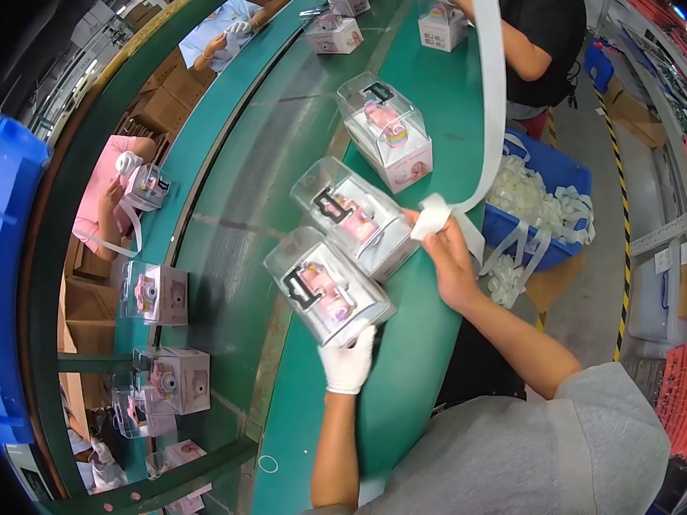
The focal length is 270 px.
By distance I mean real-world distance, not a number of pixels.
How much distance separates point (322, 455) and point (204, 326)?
1.372 ft

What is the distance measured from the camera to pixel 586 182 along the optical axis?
0.705 m

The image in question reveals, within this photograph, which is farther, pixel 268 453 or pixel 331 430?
pixel 268 453

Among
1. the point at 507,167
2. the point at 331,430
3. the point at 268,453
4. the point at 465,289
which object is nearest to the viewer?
the point at 465,289

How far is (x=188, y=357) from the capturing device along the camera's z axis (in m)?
0.494

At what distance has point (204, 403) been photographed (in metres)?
0.508

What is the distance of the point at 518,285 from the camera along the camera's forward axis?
37.72 inches

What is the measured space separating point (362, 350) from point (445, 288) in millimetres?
151

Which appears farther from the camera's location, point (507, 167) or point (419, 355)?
point (507, 167)

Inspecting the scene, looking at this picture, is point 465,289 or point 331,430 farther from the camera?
point 331,430

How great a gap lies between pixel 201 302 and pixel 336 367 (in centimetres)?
41.4

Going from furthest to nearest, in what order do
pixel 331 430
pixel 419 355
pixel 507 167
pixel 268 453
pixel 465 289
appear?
pixel 507 167, pixel 268 453, pixel 419 355, pixel 331 430, pixel 465 289

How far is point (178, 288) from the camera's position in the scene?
23.65 inches

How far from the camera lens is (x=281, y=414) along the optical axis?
463 millimetres

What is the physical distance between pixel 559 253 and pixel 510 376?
611mm

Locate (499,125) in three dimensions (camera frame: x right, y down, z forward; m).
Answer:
(0.235, -0.208, 0.320)

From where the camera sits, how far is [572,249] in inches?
27.20

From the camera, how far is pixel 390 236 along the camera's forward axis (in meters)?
0.375

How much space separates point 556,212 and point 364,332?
1.042 metres

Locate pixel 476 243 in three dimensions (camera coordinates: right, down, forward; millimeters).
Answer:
(225, -25, 407)

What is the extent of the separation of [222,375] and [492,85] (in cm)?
76.7

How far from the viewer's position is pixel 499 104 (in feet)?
0.955

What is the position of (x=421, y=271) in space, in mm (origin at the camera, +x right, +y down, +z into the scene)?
(133, 23, 440)
